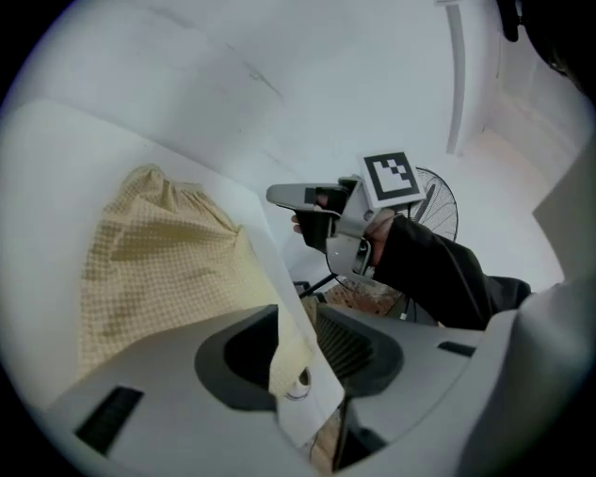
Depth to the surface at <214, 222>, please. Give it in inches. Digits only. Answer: 9.1
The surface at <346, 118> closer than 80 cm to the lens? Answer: yes
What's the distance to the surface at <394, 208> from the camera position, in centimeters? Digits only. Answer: 13.6
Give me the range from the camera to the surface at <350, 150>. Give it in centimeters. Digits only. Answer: 53.1
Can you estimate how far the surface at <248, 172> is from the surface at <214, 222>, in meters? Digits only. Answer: 0.286
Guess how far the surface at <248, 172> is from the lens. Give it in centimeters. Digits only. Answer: 44.0
